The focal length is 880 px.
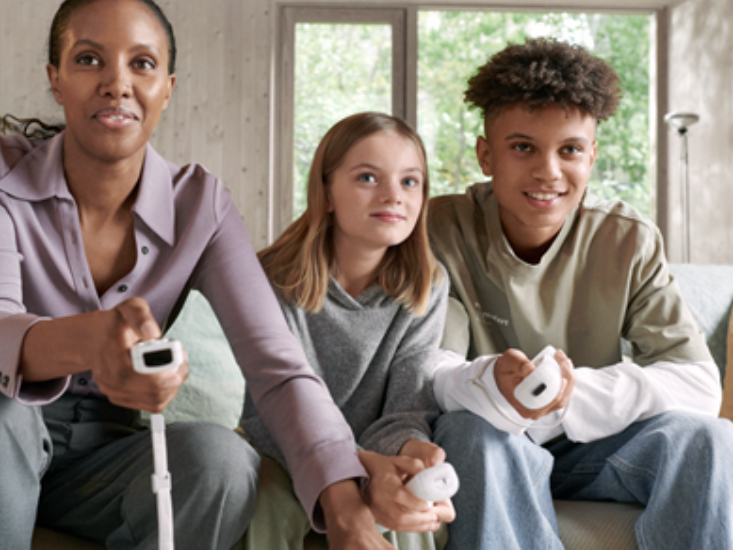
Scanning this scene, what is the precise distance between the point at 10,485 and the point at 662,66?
4334mm

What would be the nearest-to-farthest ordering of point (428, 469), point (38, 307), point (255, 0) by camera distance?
point (428, 469)
point (38, 307)
point (255, 0)

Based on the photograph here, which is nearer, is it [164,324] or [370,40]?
[164,324]

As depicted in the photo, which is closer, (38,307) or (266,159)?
(38,307)

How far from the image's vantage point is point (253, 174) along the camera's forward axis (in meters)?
4.36

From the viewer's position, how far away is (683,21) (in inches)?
175

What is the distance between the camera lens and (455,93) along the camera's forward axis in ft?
14.9

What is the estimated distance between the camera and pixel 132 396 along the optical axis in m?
0.82

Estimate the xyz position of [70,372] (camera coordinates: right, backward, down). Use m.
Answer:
(-0.31, -0.91, 0.10)

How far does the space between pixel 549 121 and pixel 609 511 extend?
609 millimetres

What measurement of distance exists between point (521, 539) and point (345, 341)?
0.38 metres

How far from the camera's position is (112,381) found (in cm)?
83

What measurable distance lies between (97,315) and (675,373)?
87cm

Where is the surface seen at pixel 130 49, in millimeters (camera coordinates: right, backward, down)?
(-313, -1158, -299)

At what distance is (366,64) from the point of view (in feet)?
15.0

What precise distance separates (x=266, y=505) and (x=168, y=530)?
0.35 metres

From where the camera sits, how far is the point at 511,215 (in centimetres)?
149

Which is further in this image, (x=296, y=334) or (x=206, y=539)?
(x=296, y=334)

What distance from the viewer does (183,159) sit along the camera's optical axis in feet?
14.3

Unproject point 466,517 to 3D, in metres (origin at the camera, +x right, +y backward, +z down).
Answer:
(0.13, -1.13, 0.31)

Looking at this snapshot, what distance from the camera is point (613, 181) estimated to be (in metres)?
4.61

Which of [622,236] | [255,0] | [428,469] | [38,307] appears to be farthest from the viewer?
[255,0]

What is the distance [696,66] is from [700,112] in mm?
233
